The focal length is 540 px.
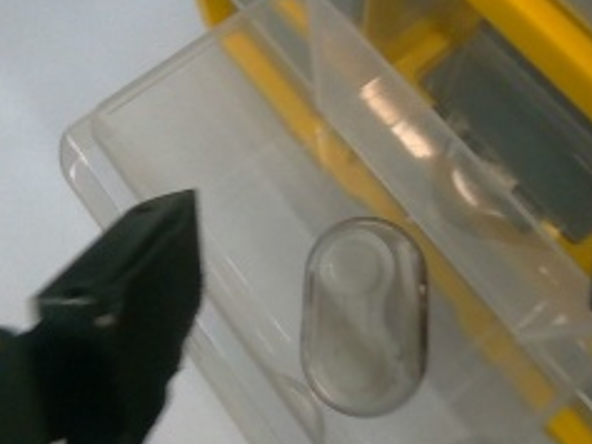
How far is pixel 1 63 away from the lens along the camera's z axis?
36.7 cm

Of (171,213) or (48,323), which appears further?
(171,213)

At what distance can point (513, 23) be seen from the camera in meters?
0.117

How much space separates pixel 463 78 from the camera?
8.93 inches

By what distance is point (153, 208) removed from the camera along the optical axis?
9.2cm

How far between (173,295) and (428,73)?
0.167 meters

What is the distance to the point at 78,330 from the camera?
68mm

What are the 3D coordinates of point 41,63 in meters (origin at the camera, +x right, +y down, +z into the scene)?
(-0.166, -0.104, 0.366)

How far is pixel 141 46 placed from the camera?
1.203ft

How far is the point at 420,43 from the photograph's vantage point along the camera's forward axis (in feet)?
0.704

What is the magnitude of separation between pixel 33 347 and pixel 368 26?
14.9 centimetres

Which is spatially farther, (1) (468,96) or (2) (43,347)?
(1) (468,96)

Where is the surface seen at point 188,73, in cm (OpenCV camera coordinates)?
(-2.7, -3.8, 14.1)

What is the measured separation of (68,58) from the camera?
1.201ft

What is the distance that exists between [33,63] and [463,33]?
283 millimetres

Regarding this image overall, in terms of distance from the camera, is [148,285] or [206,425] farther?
[206,425]

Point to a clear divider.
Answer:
(378, 123)

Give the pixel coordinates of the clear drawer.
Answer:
(338, 308)
